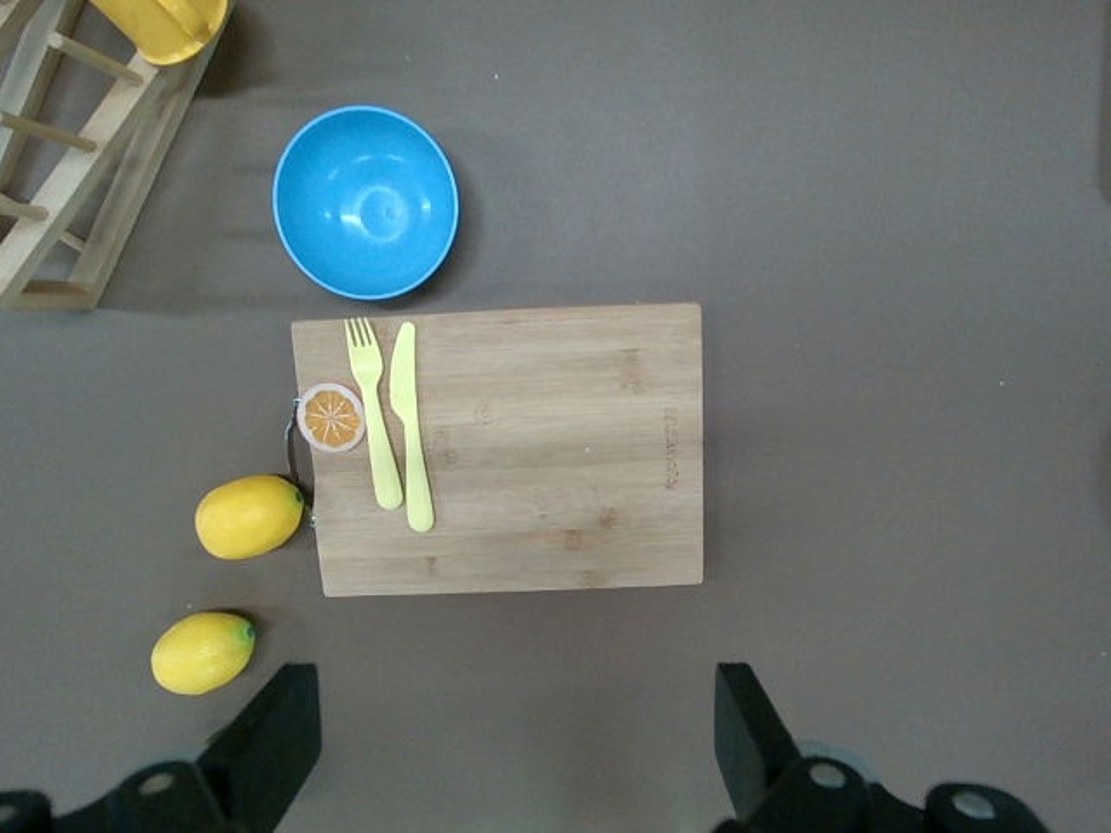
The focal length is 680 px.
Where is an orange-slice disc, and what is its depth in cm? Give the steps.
Position in the image: (330, 412)
Opposite edges: (331, 384), (331, 452)
Span in pixels = 452 - 384 = 68 px
Physical span ≈ 5.6 cm
Depth = focal length · physical span / span in pixels = 680 · 5.6 / 68 = 56.0 cm
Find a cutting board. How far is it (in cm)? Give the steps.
Position in the image: (561, 415)
Opposite edges: (313, 456), (701, 444)
Span in pixels = √((701 - 313)² + (456 - 444)²) = 388 px
Physical span ≈ 32.3 cm
Depth = focal length · physical span / span in pixels = 680 · 32.3 / 388 = 56.6 cm
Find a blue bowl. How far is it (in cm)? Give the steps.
Position in the image: (365, 183)
Opposite edges: (365, 106), (365, 299)
Span in pixels = 299 - 106 = 193 px
Physical span ≈ 13.6 cm
Depth = focal length · physical span / span in pixels = 680 · 13.6 / 193 = 47.9 cm
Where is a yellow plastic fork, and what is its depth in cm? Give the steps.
Position in the image: (365, 354)
Opposite edges: (358, 318), (394, 507)
Span in pixels = √((394 - 358)² + (507 - 318)²) = 192 px
Physical span ≈ 15.8 cm
Depth = focal length · physical span / span in pixels = 680 · 15.8 / 192 = 56.0 cm
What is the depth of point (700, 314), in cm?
53.4
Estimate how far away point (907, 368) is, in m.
0.55
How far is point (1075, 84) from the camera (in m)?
0.51
